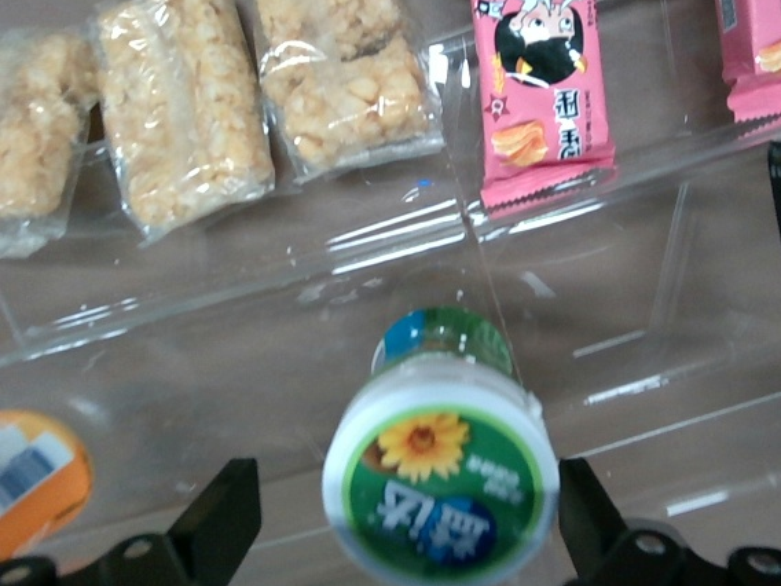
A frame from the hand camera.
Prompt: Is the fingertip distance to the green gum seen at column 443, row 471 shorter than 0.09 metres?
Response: Yes

